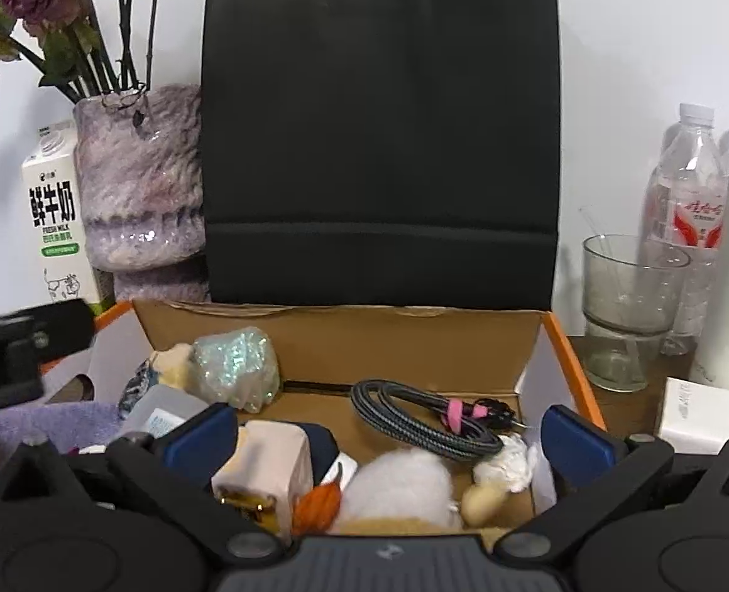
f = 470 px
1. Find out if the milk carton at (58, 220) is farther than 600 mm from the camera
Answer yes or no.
no
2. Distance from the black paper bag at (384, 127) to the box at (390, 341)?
approximately 146 mm
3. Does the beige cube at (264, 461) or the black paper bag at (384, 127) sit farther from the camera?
the black paper bag
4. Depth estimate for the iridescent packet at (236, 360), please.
approximately 300 mm
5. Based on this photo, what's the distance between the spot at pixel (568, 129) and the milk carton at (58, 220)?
approximately 486 mm
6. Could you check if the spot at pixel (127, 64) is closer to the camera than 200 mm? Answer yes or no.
no
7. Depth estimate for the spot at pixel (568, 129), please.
approximately 364 mm
